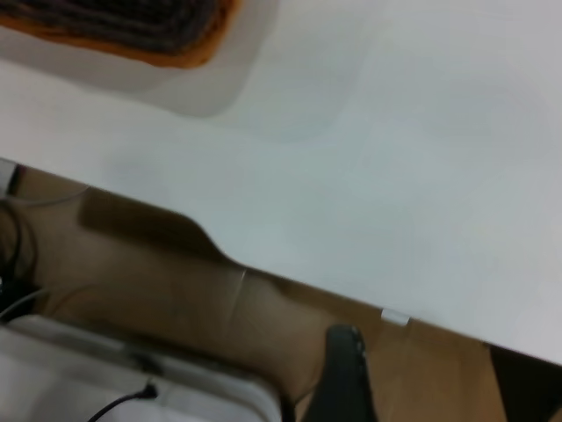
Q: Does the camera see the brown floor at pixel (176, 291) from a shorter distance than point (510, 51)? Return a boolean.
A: False
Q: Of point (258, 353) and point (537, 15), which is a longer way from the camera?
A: Point (258, 353)
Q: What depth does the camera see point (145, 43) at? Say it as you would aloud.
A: Forty centimetres
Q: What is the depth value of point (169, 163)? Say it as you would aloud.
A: Forty-five centimetres
